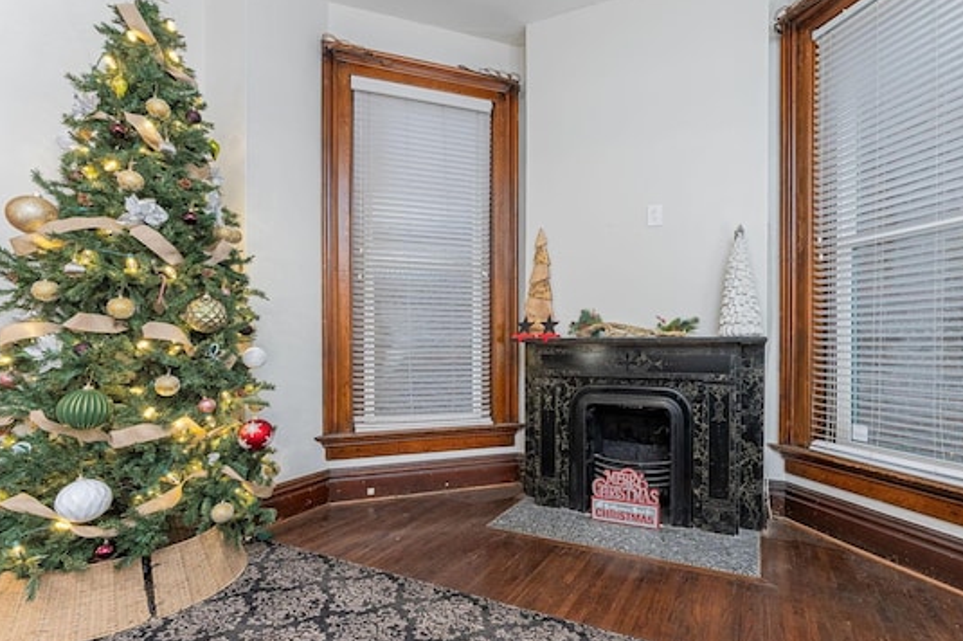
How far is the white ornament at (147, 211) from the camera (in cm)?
167.1
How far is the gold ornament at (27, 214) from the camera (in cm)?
157.8
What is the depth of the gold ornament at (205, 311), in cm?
177.6
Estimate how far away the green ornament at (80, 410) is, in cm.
150.3
